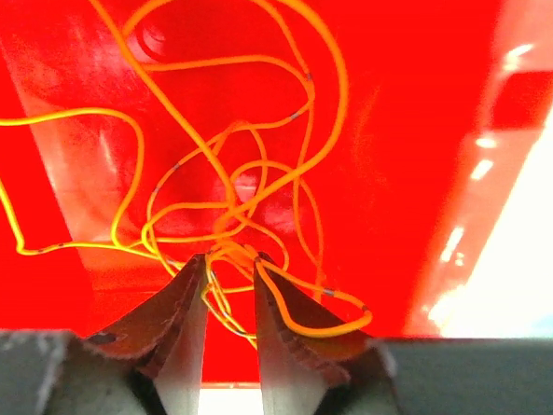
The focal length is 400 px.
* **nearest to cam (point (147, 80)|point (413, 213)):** point (147, 80)
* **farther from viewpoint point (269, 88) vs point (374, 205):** point (374, 205)
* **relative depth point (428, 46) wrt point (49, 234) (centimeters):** -3.1
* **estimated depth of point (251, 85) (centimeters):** 12.7
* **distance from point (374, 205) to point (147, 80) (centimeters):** 9.2
